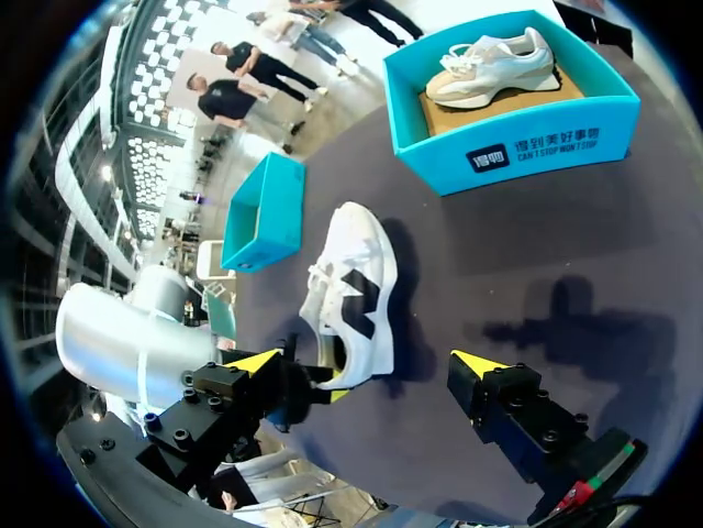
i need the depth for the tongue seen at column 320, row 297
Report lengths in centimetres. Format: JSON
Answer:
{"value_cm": 31.8}
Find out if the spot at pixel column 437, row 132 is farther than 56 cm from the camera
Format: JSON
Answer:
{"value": false}
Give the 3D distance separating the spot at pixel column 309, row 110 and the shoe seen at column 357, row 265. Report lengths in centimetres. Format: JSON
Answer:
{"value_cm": 318.4}
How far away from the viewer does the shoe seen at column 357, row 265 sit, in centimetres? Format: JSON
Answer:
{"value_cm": 32.3}
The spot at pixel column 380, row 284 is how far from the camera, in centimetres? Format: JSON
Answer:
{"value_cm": 33.3}
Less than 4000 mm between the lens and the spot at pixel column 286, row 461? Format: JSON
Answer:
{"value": true}
